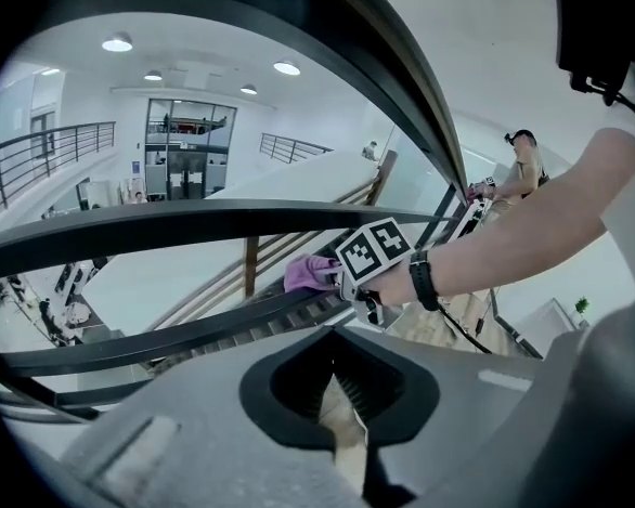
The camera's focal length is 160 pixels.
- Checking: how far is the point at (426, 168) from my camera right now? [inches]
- 123.5 in
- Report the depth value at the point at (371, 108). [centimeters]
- 246.2 cm
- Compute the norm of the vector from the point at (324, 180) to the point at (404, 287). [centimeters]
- 204.5 cm
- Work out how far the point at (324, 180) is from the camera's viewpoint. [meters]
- 1.972 m
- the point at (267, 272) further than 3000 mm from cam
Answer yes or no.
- no
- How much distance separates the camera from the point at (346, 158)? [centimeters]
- 195.0 cm
